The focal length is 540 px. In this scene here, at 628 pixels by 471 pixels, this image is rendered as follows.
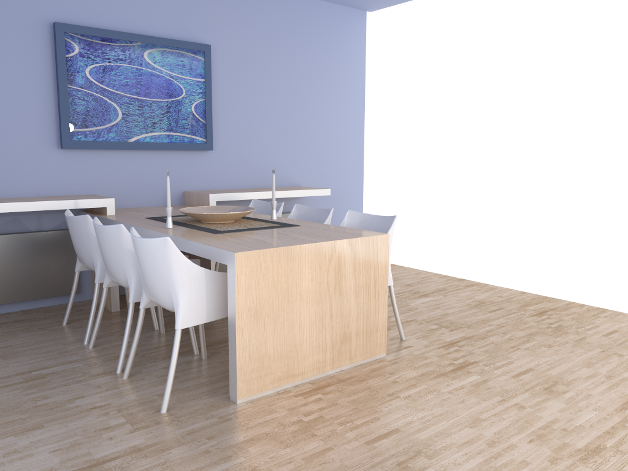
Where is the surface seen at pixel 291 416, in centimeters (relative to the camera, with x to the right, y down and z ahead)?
(-10, 81, 243)

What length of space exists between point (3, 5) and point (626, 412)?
449 centimetres

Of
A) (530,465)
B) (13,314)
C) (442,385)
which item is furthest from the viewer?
(13,314)

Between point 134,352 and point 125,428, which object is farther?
point 134,352

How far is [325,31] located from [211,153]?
5.96 ft

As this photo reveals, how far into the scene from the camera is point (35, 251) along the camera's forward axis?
4.00 metres

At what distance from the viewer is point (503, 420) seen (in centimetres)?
240

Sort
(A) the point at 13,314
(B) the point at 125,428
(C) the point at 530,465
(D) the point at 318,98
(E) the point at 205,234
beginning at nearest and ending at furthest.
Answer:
(C) the point at 530,465, (B) the point at 125,428, (E) the point at 205,234, (A) the point at 13,314, (D) the point at 318,98

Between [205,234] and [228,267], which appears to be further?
[205,234]

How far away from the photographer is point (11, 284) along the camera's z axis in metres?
3.92

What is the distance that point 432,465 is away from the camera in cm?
205

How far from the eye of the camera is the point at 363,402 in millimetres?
2569

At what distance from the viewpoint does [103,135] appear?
4.22m

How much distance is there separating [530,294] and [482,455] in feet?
9.16

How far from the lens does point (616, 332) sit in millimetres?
3607

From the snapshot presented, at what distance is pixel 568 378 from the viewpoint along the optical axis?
286 centimetres

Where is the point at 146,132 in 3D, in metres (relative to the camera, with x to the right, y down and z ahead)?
(-1.36, -0.84, 4.42)

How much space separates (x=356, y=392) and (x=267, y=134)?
3.18 m

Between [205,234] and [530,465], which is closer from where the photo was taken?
[530,465]

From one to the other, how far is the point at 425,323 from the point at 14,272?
2960mm

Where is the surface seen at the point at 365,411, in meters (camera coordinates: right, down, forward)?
(0.24, 0.80, 2.48)

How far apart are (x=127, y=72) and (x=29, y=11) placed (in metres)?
0.76

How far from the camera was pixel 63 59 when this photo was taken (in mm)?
3973
